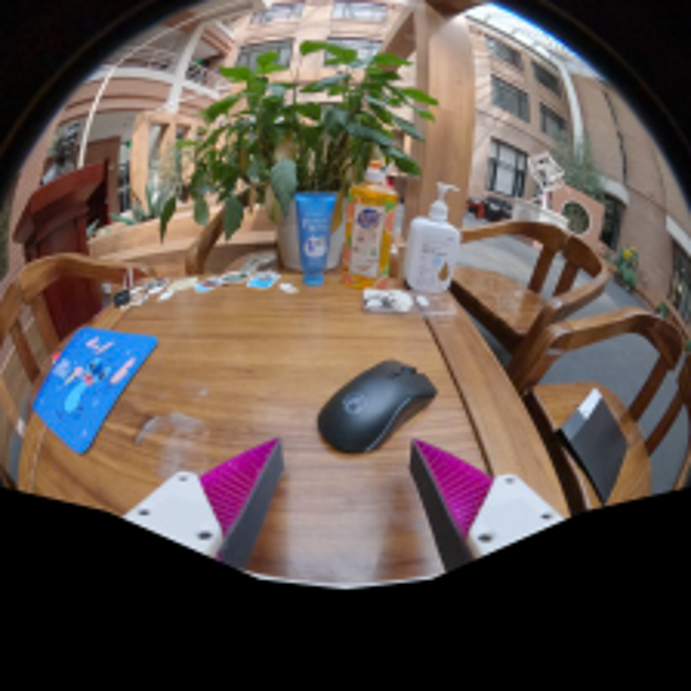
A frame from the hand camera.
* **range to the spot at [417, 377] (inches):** 9.9
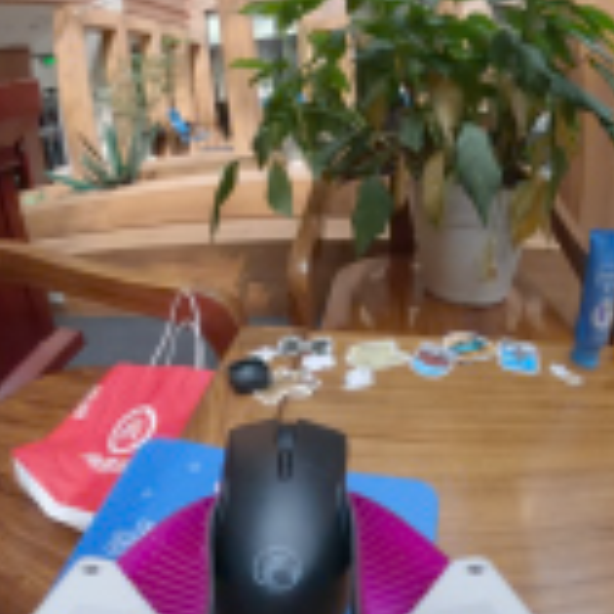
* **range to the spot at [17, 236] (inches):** 48.7
